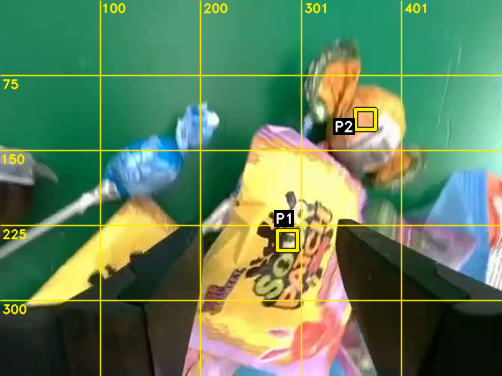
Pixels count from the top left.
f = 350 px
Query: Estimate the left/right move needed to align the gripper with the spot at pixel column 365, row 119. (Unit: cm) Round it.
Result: Right 4 cm
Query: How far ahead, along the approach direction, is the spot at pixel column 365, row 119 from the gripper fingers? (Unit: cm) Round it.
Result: 4 cm
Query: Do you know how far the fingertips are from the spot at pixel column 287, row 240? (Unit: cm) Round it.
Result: 1 cm
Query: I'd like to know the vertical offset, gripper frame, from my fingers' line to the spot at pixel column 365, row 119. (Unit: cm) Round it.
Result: Up 3 cm
